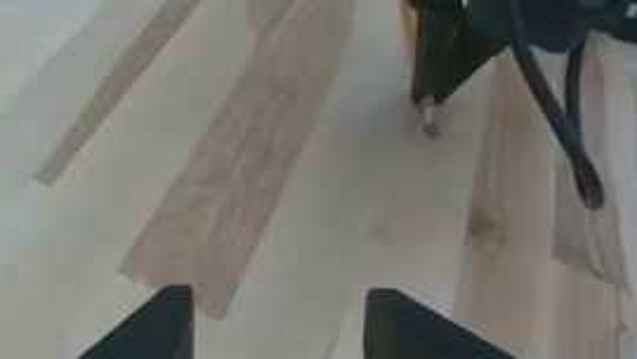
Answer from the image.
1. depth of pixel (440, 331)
0.091 m.
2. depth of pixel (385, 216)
0.372 m.
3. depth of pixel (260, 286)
0.317 m.
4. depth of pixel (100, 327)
0.278 m.
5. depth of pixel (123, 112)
0.364 m.
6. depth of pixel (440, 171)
0.409 m.
